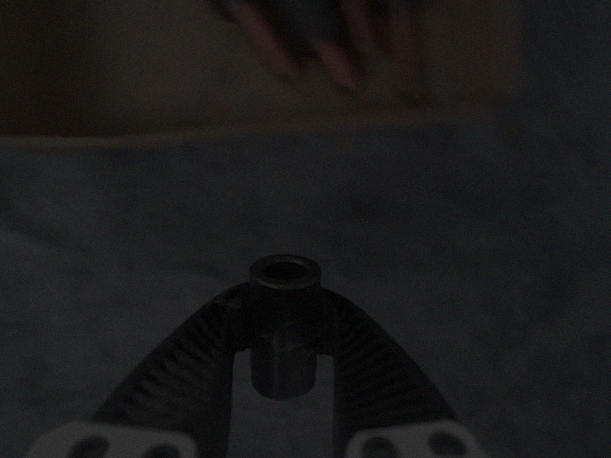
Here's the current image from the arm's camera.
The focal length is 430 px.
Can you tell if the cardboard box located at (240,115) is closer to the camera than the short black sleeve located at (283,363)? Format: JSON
{"answer": false}
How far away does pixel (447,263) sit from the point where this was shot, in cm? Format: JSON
{"answer_cm": 16.6}
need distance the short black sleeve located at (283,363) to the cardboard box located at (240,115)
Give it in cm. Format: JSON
{"answer_cm": 9.8}
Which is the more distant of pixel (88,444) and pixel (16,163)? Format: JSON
{"answer": "pixel (16,163)"}
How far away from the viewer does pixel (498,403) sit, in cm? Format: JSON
{"answer_cm": 16.7}
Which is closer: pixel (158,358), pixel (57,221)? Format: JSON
{"answer": "pixel (158,358)"}
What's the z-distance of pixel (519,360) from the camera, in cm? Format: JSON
{"answer_cm": 16.6}
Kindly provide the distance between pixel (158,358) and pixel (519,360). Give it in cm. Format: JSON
{"answer_cm": 13.5}
